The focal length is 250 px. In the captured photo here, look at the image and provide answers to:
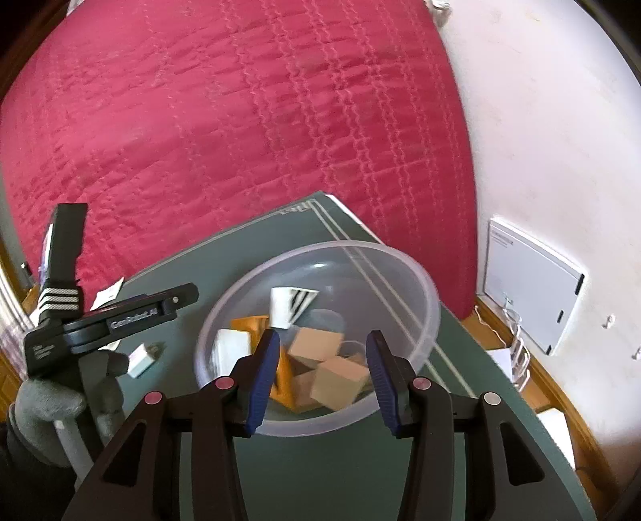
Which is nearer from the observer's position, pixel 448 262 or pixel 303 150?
pixel 303 150

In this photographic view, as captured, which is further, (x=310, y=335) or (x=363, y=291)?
(x=363, y=291)

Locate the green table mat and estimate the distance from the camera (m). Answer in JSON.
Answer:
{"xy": [321, 481], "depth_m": 0.120}

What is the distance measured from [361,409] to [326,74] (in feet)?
2.131

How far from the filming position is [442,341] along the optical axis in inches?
7.26

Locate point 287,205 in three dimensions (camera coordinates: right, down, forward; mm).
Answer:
(-85, -163, 598)

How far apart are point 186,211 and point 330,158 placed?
0.393m

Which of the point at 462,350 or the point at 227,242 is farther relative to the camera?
the point at 227,242

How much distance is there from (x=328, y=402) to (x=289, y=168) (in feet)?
1.779

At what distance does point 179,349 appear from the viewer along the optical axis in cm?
27.0

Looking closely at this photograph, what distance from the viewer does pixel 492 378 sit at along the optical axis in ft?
0.457

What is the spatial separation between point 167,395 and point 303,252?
0.777 ft

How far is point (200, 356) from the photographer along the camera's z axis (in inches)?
7.88

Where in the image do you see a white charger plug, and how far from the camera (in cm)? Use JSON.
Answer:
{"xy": [140, 357], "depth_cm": 24.1}

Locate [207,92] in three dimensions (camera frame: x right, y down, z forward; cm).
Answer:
(-27.1, -42.6, 43.0)

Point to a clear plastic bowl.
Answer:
[431,317]

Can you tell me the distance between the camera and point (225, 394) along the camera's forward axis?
2.71 inches

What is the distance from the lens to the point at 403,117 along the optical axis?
539 millimetres

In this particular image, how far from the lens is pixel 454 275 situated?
822 millimetres

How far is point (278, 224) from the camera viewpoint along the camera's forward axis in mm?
509
